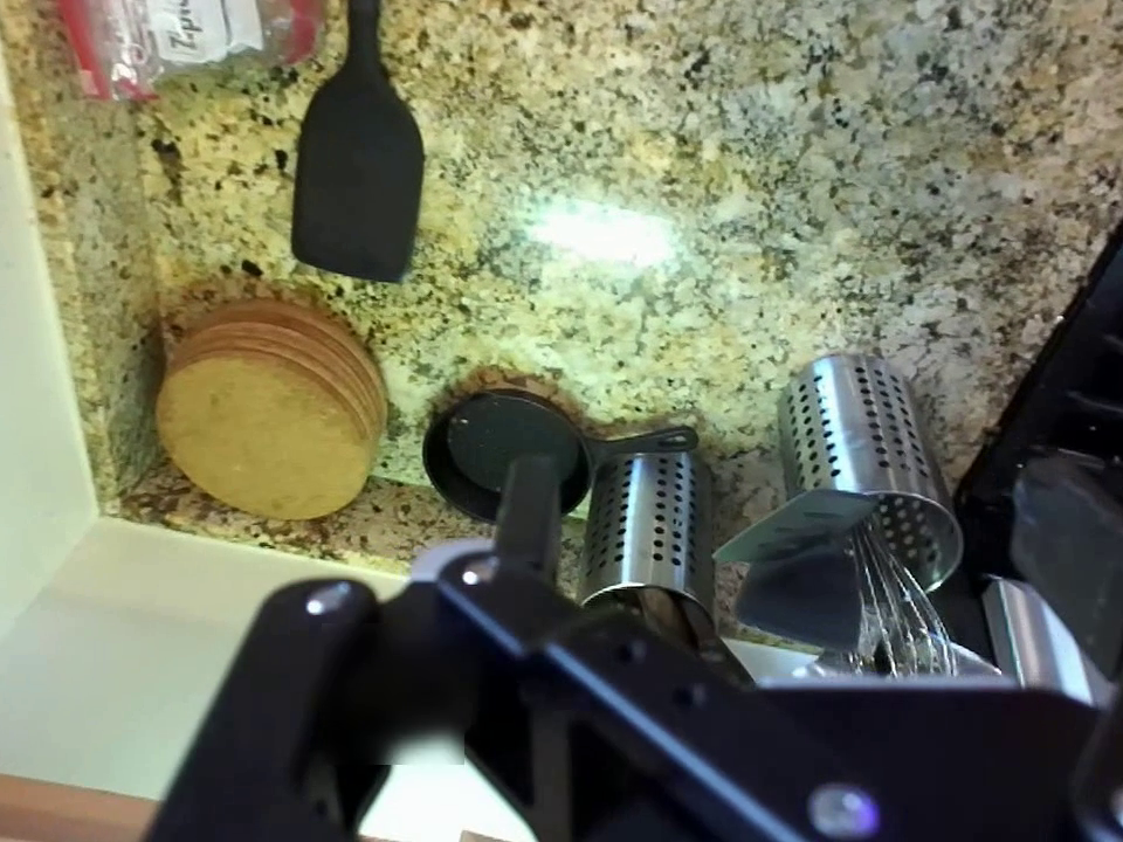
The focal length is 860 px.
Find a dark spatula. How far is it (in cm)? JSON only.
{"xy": [359, 171], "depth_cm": 64.8}
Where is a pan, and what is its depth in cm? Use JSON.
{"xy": [504, 425], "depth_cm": 77.8}
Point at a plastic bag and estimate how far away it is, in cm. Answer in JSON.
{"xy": [140, 39], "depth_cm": 53.1}
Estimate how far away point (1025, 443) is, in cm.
75.2
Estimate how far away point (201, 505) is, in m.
0.772
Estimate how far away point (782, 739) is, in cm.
7.6
